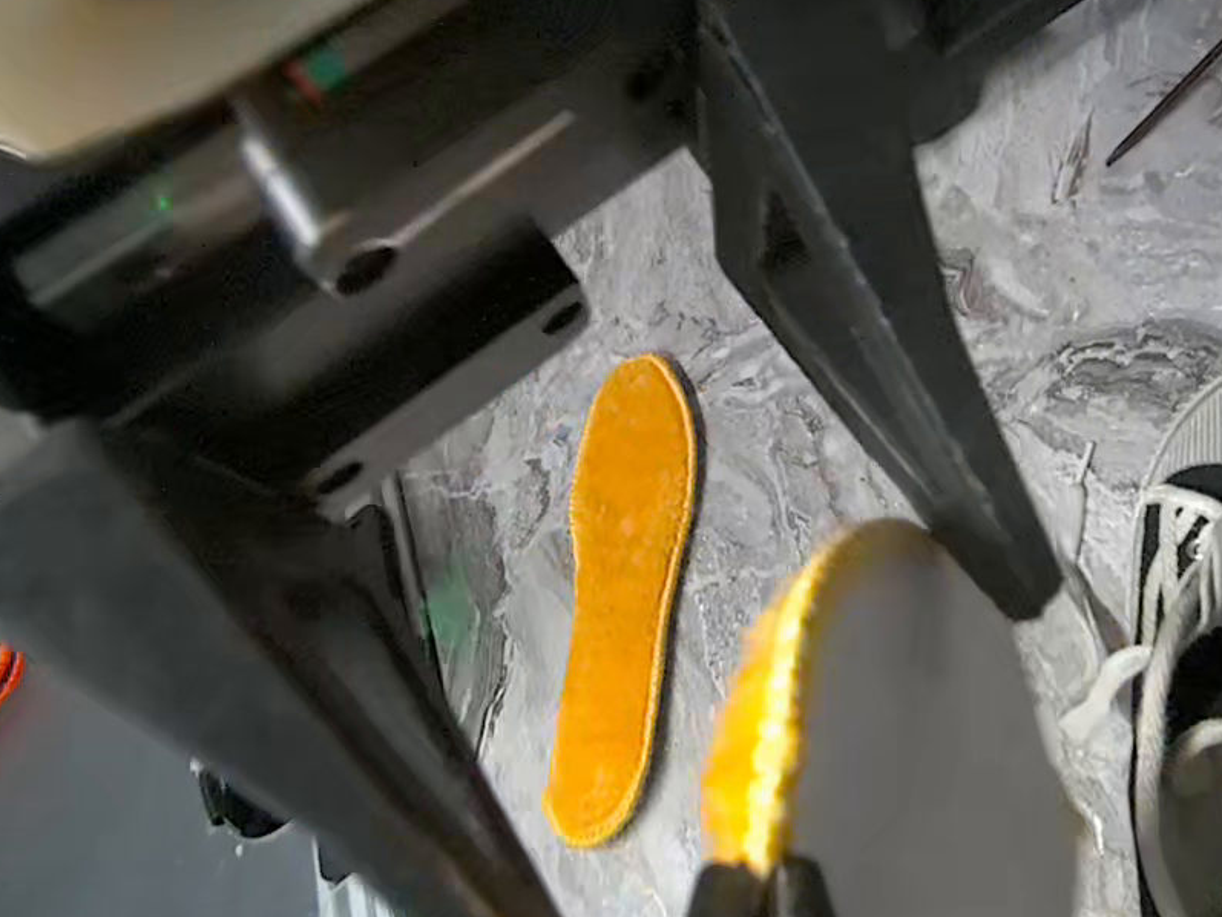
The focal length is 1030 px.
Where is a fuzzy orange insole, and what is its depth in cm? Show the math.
Pixel: (632, 494)
Edges: (574, 844), (656, 357)
Size in pixels = sqrt((656 - 574)**2 + (844 - 357)**2) = 494 px
Actual size ~ 23.4 cm
Distance = focal length * actual size / size in pixels = 1030 * 23.4 / 494 = 48.8 cm
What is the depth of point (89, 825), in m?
0.620
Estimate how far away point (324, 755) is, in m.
0.113
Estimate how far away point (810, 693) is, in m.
0.109
